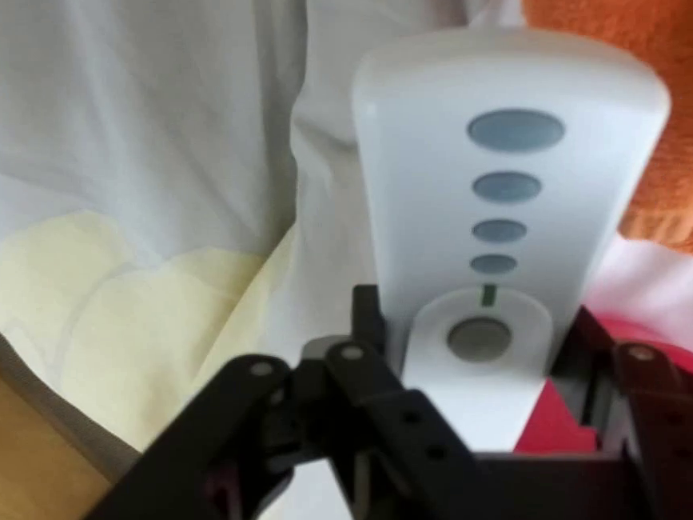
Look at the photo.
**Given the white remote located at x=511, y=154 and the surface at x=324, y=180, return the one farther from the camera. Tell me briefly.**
The surface at x=324, y=180 is the more distant one.

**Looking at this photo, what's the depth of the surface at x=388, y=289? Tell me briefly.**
Estimated at 13.3 centimetres.

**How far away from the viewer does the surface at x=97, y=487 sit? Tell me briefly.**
Roughly 118.8 centimetres.

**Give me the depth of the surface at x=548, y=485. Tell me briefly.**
8.9 centimetres, roughly.

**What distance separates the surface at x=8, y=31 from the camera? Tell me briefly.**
Maybe 20.8 centimetres.

